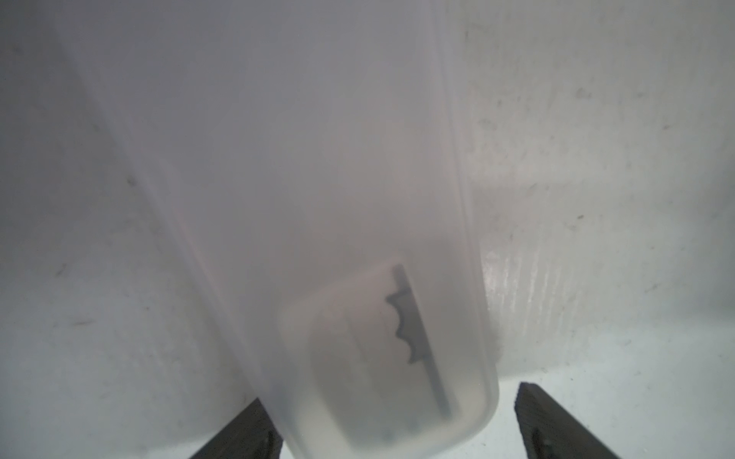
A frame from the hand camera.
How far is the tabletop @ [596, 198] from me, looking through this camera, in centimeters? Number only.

9.4

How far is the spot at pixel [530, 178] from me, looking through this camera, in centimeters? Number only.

8.8

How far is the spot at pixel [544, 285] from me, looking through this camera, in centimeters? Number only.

10.2

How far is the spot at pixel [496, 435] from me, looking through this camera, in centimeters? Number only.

12.6

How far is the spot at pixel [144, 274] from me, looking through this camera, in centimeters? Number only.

7.8

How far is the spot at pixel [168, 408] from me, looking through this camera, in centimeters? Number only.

9.3

